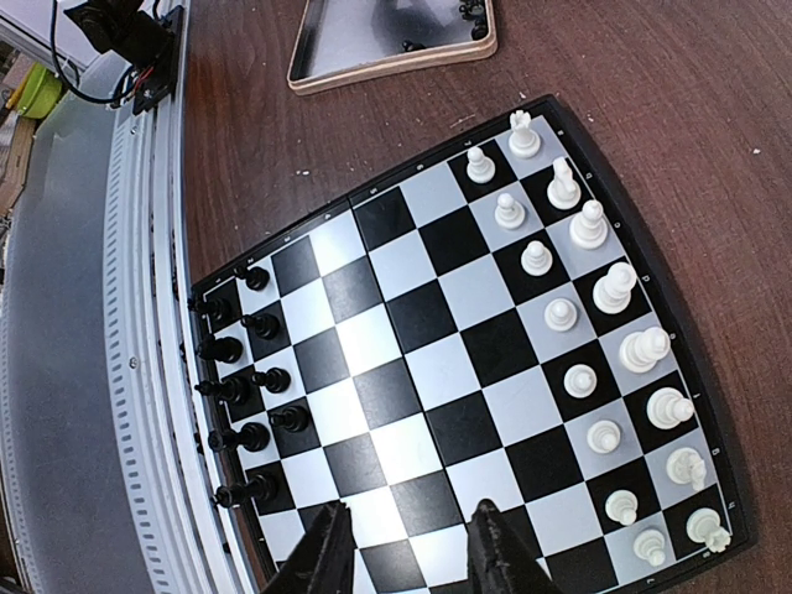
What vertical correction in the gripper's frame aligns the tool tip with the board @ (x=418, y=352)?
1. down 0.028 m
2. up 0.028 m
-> 1. down 0.028 m
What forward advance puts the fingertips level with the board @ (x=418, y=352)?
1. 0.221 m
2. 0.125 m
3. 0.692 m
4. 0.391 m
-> 2. 0.125 m
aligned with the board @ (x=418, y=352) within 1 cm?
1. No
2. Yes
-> 1. No
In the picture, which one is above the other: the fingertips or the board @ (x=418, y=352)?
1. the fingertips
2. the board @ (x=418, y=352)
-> 2. the board @ (x=418, y=352)
